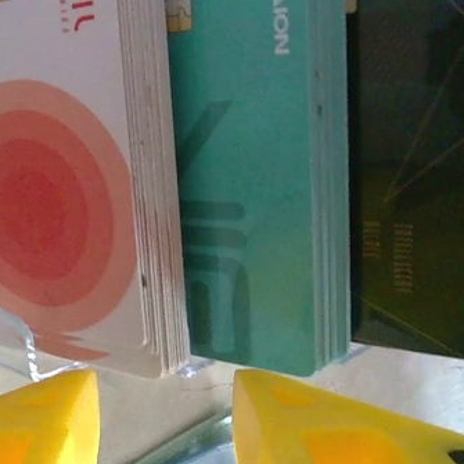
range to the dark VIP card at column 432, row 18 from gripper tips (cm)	8.4
